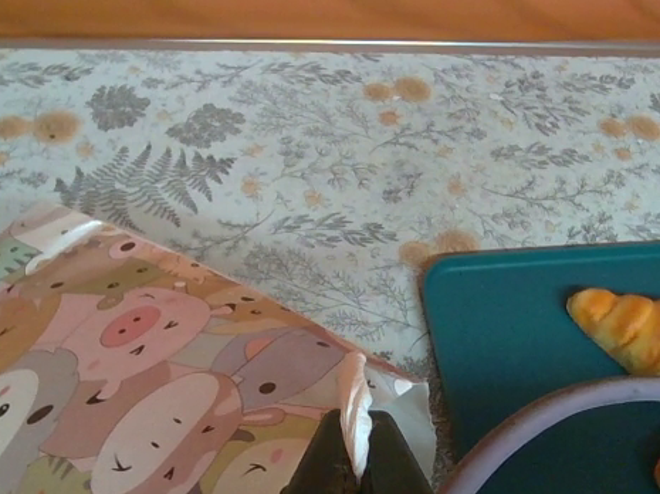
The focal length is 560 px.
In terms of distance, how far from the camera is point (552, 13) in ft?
2.173

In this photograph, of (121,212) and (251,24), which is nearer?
(121,212)

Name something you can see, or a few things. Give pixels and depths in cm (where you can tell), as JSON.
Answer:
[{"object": "purple cable", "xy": [572, 403]}, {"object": "teal tray", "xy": [515, 332], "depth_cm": 44.0}, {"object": "paper bag", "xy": [104, 389]}]

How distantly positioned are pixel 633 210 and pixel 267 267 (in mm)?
358

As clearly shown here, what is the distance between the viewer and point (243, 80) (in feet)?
1.890

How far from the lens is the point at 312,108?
0.564m

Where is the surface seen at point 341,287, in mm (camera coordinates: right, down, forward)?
(10, 33, 454)

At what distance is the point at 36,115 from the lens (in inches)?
20.57

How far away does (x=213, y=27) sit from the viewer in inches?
24.55

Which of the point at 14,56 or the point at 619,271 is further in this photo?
the point at 14,56

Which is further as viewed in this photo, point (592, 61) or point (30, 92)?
point (592, 61)

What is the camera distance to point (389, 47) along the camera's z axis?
0.631 meters

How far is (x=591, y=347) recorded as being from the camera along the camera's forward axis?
17.24 inches

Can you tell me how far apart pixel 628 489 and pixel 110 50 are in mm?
613

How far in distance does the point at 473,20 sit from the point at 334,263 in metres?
0.383

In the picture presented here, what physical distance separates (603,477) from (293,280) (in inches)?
10.67

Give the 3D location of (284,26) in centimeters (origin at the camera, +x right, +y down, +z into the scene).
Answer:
(-5.2, -25.3, 63.4)

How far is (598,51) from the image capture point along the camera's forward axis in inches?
26.20
